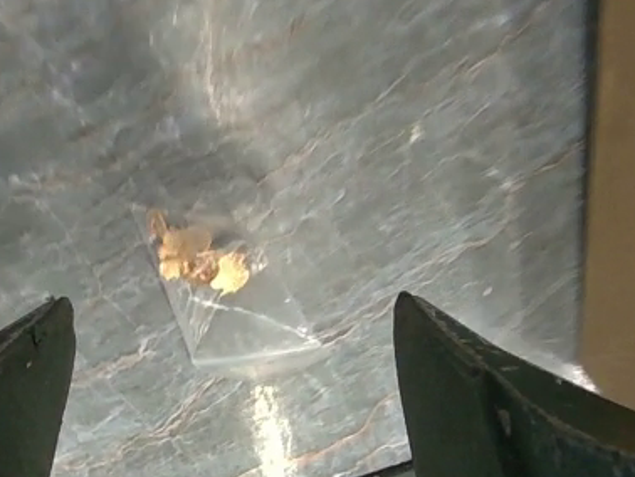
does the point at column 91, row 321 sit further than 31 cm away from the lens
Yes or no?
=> No.
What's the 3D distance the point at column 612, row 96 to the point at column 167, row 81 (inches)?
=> 5.1
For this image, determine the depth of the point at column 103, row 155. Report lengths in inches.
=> 6.5
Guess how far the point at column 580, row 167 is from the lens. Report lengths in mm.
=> 230
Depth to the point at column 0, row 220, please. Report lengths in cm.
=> 16.0
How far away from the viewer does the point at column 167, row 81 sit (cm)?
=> 16.4
